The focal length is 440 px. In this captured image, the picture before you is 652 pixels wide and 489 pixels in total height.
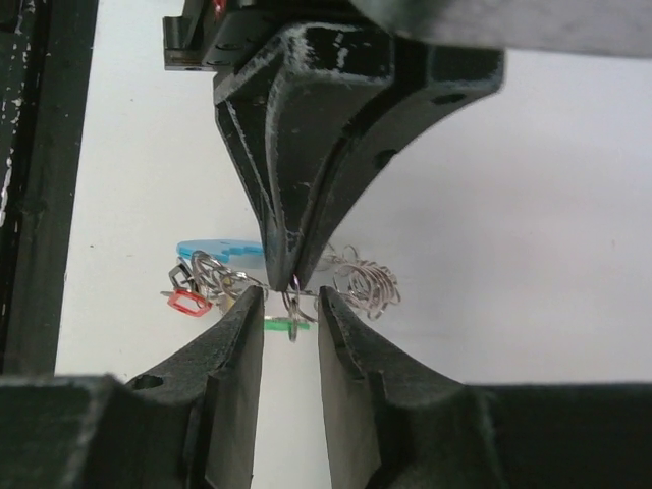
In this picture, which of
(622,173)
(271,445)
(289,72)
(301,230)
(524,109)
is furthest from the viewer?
(622,173)

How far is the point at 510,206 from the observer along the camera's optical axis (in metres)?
0.443

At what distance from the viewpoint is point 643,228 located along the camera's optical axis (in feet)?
1.670

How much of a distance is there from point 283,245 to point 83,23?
0.964ft

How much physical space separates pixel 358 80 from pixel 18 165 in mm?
298

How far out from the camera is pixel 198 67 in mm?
149

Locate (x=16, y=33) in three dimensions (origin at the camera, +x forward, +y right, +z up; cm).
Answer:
(29.6, -22.2, 15.2)

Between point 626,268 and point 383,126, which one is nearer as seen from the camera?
point 383,126

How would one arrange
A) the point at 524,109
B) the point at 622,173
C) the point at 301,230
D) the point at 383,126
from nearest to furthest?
the point at 383,126 < the point at 301,230 < the point at 524,109 < the point at 622,173

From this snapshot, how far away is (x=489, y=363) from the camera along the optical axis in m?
0.401

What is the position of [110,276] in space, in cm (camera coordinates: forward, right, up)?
(29.5, -15.0, -2.2)

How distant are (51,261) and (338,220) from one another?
23.7cm

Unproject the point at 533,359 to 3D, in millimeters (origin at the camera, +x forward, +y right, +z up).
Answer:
(420, 192, -107)

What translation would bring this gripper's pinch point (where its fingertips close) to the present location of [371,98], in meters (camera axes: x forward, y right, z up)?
(-0.053, 0.022, 0.049)

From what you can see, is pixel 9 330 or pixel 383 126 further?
pixel 9 330

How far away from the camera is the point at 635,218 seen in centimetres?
50.7

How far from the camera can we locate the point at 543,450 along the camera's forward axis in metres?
0.032

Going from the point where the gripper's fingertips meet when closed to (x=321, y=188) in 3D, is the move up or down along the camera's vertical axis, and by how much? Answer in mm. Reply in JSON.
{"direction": "up", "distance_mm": 35}

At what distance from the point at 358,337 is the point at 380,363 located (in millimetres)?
14

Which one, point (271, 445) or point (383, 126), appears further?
point (271, 445)

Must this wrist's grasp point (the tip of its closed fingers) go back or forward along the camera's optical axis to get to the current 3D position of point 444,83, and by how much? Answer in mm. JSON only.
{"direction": "back", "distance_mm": 56}

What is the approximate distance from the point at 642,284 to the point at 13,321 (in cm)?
58.9

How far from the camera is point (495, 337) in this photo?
40.8 centimetres

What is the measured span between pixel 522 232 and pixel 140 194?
354 millimetres

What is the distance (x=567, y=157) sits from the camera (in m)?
0.486

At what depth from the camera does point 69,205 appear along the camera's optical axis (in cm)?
29.7

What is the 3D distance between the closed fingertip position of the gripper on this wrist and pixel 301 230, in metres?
0.022
